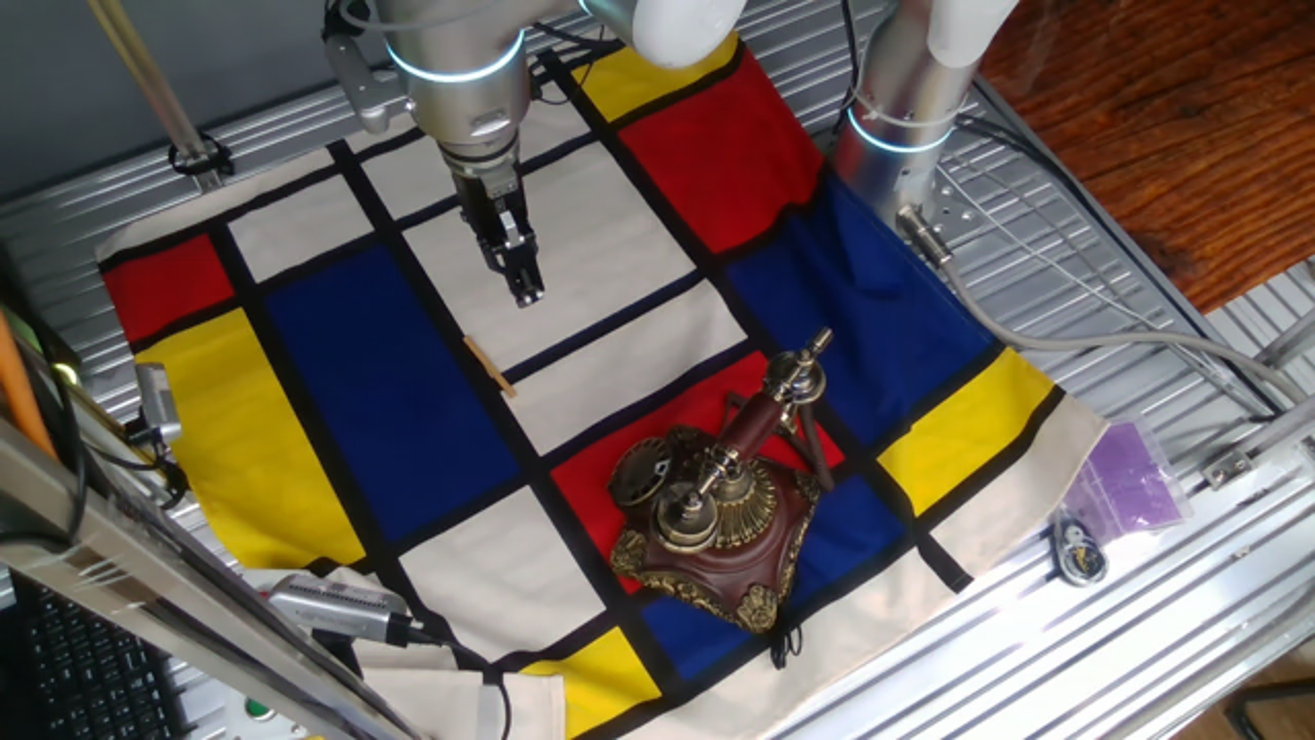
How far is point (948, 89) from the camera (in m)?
1.002
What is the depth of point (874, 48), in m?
1.014
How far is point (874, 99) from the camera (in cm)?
104.3
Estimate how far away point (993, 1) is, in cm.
90.0
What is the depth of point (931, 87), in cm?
99.4
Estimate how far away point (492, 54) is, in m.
0.674
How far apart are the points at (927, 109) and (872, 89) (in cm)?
6.4
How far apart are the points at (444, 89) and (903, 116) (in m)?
0.548
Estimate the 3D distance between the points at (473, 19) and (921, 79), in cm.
53.3
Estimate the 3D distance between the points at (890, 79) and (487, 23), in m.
0.514
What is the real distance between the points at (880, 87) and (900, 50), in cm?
5.6
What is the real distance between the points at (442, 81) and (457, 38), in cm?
5.4
